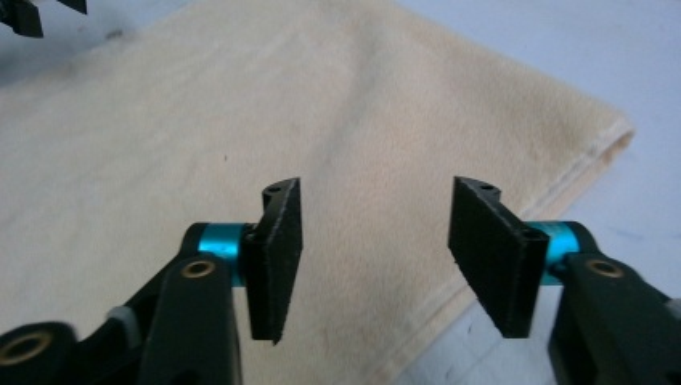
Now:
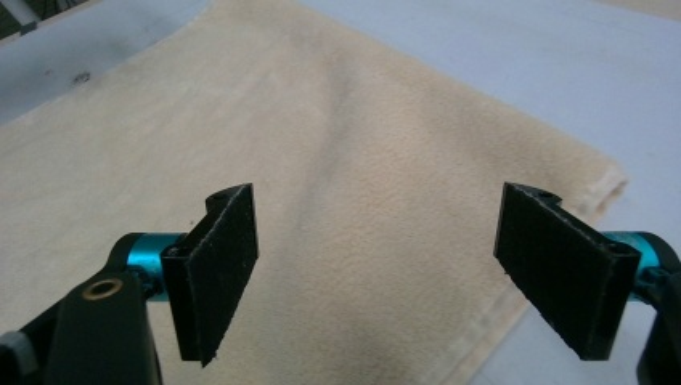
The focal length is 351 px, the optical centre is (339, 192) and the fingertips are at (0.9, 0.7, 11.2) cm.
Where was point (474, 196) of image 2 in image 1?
[491, 143]
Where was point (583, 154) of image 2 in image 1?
[595, 106]
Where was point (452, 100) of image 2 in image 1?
[473, 61]
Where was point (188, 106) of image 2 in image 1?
[221, 60]
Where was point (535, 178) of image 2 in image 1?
[549, 127]
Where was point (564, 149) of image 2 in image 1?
[577, 102]
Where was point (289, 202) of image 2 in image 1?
[318, 142]
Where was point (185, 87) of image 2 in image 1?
[217, 43]
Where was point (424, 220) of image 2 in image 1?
[445, 162]
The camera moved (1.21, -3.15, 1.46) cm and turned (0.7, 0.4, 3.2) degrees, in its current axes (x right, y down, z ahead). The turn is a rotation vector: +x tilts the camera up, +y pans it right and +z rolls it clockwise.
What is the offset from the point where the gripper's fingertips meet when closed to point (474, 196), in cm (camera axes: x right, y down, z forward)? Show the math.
Same point in image 1: (491, 143)
Lens distortion: small
Corrected for the turn = (491, 143) rotated by (-0.7, -0.4, -3.2) degrees = (485, 139)
Shift in y = 139 - 196 = -57 px
Pixels from centre = 139 - 192 = -53 px
Depth = (focal length · move down - pixels from centre · move ahead) / shift = (351 · (-3.15) - (-53) · 1.46) / (-57) = (-1105.65 - (-77.38)) / (-57) = -1028.27 / (-57) = 18.0 cm
Right of the camera = (x - centre x) · depth / focal length = (474 - 339) · 18.0 / 351 = 6.9 cm
Down from the camera = (y - centre y) · depth / focal length = (196 - 192) · 18.0 / 351 = 0.2 cm
From the fingertips = (right, down, depth) - fingertips = (6.9, 0.2, 18.0) - (0.9, 0.7, 11.2) = (6.0, -0.5, 6.8) cm
Between the fingers? no
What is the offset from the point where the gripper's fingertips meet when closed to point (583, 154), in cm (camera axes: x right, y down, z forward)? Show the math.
Same point in image 1: (595, 106)
Lens distortion: small
Corrected for the turn = (595, 106) rotated by (-0.7, -0.4, -3.2) degrees = (585, 97)
Shift in y = 97 - 154 = -57 px
Pixels from centre = 97 - 192 = -95 px
Depth = (focal length · move down - pixels from centre · move ahead) / shift = (351 · (-3.15) - (-95) · 1.46) / (-57) = (-1105.65 - (-138.7)) / (-57) = -966.95 / (-57) = 17.0 cm
Right of the camera ≈ 12.0 cm
Down from the camera ≈ -1.8 cm
From the fingertips = (right, down, depth) - fingertips = (12.0, -1.8, 17.0) - (0.9, 0.7, 11.2) = (11.1, -2.5, 5.8) cm
Between the fingers? no
